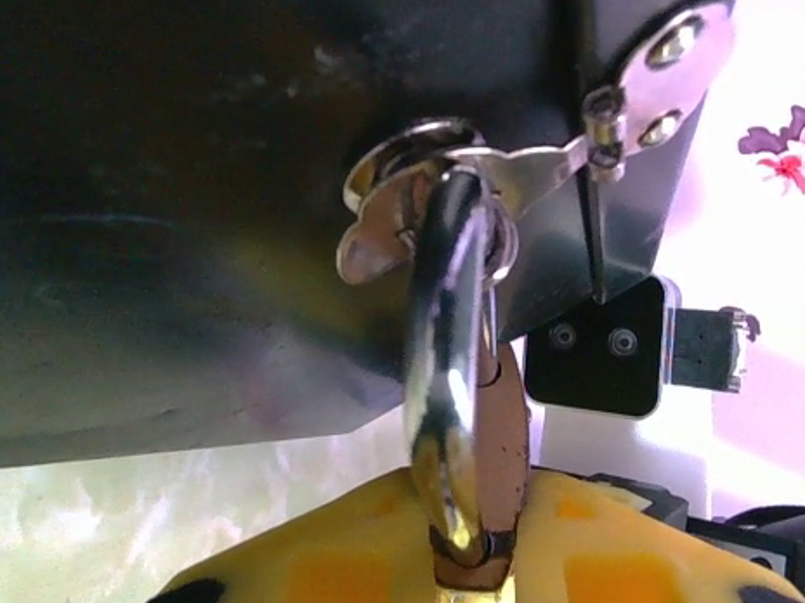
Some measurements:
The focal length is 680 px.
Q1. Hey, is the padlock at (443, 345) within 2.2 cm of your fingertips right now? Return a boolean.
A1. false

